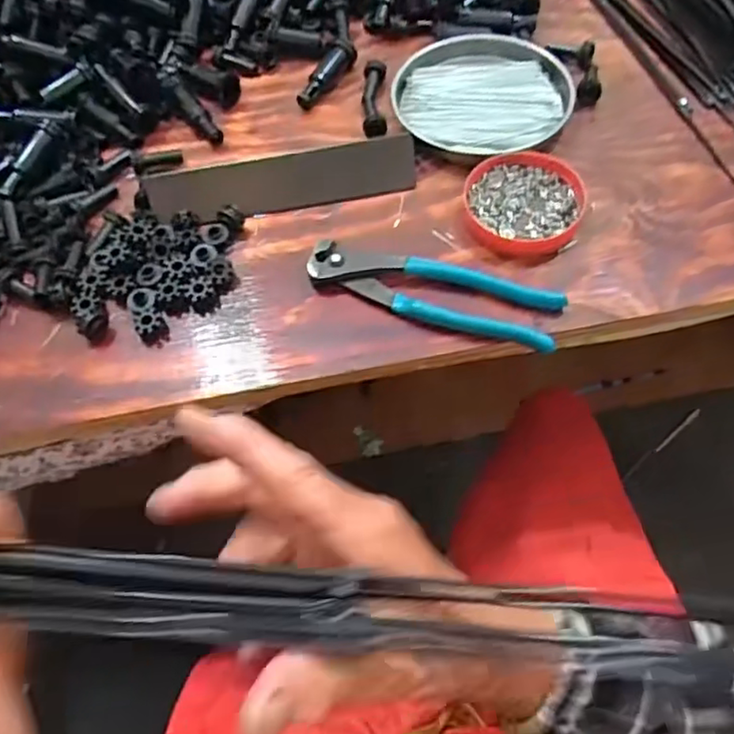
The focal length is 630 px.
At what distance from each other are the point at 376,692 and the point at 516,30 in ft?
1.698

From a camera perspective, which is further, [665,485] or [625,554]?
[665,485]

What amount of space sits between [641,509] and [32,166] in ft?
3.995

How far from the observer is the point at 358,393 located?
1.206m

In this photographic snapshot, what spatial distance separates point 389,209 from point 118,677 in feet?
1.402

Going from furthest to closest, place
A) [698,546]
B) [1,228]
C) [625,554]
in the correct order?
[698,546] → [625,554] → [1,228]

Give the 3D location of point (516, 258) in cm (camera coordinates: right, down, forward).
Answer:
(10.1, -7.3, 42.6)

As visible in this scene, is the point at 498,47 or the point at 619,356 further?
the point at 619,356

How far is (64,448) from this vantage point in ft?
1.821

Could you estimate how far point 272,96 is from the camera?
52.6 cm

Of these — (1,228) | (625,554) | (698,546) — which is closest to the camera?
(1,228)

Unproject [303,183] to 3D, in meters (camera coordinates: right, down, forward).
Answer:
(-0.047, -0.136, 0.467)

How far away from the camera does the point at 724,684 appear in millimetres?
257

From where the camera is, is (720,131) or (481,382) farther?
(481,382)

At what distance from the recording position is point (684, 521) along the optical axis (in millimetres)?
1219

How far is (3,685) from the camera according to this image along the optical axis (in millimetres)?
230

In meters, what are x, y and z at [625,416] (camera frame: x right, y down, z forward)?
(0.519, 0.099, 1.267)

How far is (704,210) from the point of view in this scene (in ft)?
1.425

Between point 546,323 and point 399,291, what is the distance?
0.097m

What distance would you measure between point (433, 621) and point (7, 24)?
56.5cm

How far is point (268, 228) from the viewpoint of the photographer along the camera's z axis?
0.455 meters

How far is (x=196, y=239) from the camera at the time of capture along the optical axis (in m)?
0.439

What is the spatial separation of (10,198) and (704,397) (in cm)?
122.7
